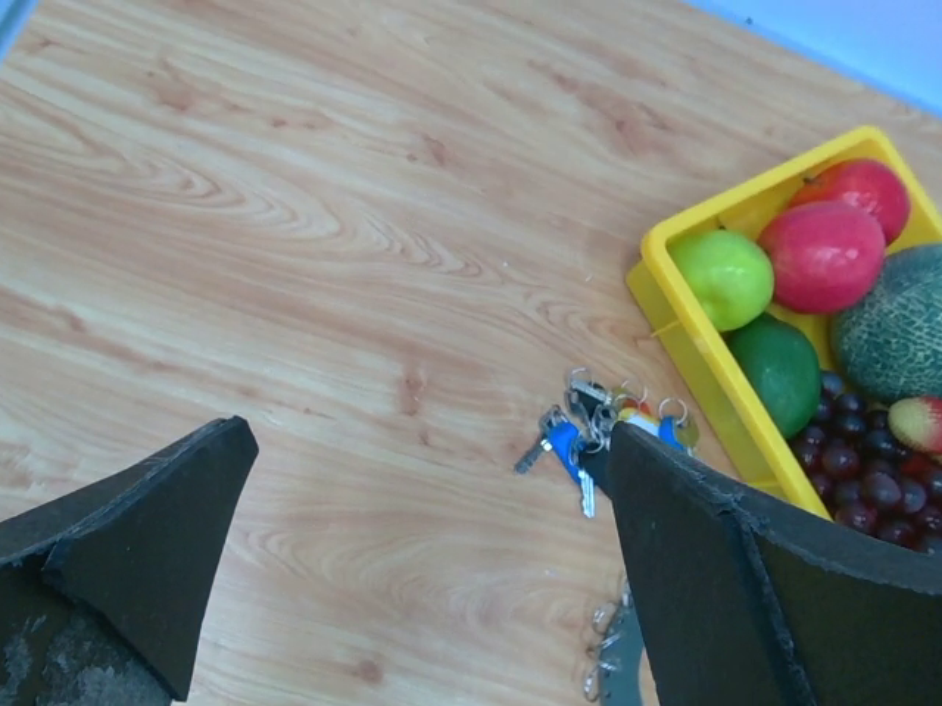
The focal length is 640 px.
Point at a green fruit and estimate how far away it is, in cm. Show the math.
Position in the image: (770, 346)
Opposite edges: (753, 319), (812, 415)
Span in the image = √((812 - 753)² + (415 - 319)²) = 113 px
Physical span ≈ 7.2 cm
Distance = focal length × physical span / span in the image = 640 × 7.2 / 113 = 40.8 cm
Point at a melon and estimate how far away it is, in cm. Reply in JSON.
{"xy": [939, 334], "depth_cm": 39.7}
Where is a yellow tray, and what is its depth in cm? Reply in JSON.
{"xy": [741, 209], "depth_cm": 45.2}
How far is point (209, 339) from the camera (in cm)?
39.6
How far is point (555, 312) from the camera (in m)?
0.455
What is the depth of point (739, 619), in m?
0.086
